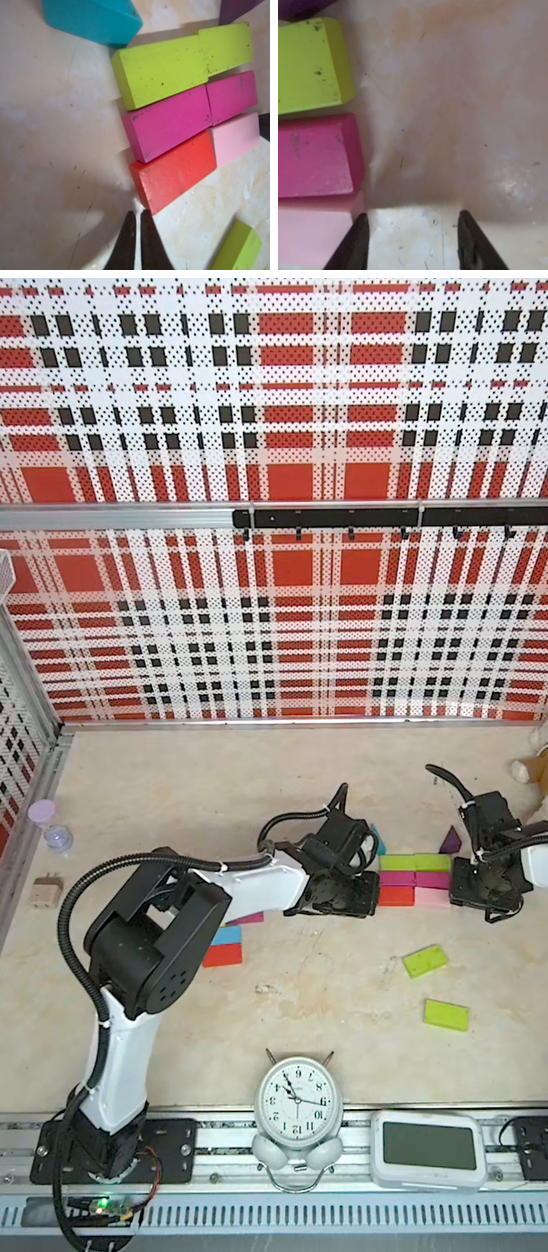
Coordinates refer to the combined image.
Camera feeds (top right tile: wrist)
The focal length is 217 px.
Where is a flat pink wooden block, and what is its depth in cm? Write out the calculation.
Location: (289, 234)
Edge pixels: (294, 198), (299, 265)
Size in pixels = sqrt((299 - 294)**2 + (265 - 198)**2) = 67 px
Real size ~ 3.1 cm
Depth = focal length * real size / size in pixels = 217 * 3.1 / 67 = 10.0 cm
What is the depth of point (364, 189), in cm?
10.4
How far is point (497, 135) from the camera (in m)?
0.09
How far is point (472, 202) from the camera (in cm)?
10.0
